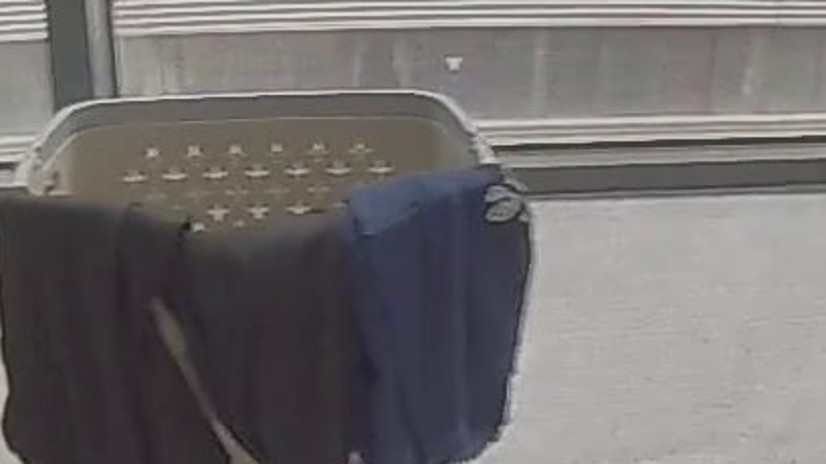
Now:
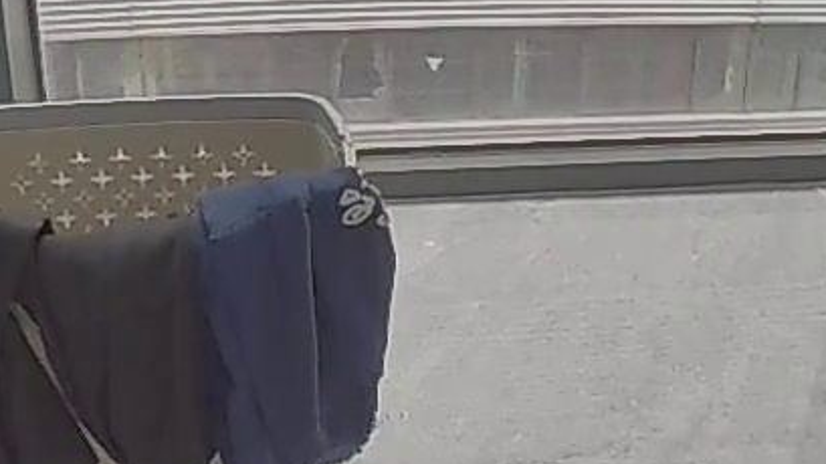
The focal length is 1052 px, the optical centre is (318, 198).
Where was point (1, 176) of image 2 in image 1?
[114, 171]
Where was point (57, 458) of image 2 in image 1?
[191, 456]
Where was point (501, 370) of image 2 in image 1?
[596, 367]
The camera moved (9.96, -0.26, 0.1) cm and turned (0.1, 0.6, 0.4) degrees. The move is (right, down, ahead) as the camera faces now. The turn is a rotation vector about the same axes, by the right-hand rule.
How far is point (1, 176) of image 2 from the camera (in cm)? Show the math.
Same point in image 1: (114, 171)
Lens distortion: too large to triangulate
Depth by eye ≈ 100.8 cm
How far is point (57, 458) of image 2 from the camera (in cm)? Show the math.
Same point in image 1: (191, 456)
Lens distortion: too large to triangulate
Depth by eye ≈ 78.8 cm
